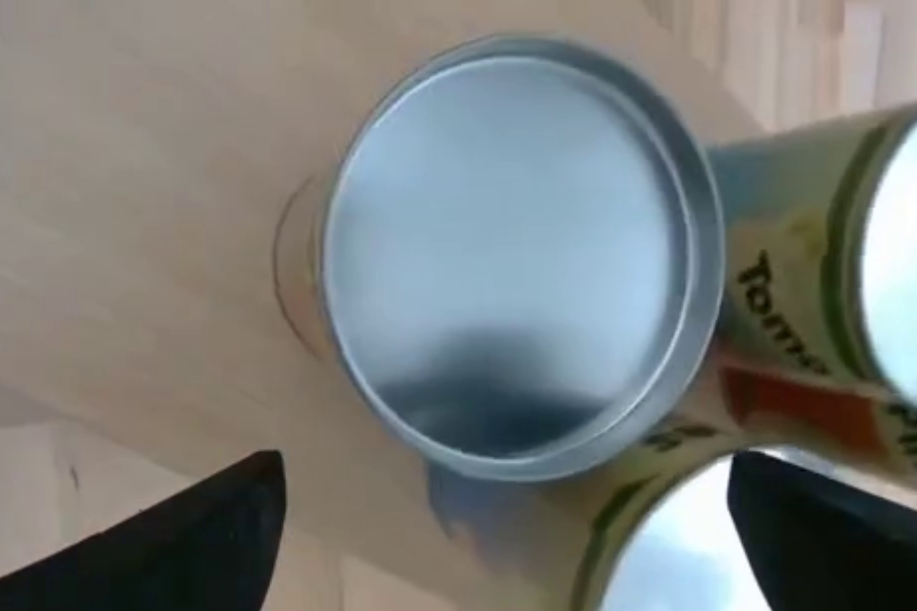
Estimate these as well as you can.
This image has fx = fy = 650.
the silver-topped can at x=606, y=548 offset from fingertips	0.7 inches to the right, then 0.7 inches down, then 0.1 inches forward
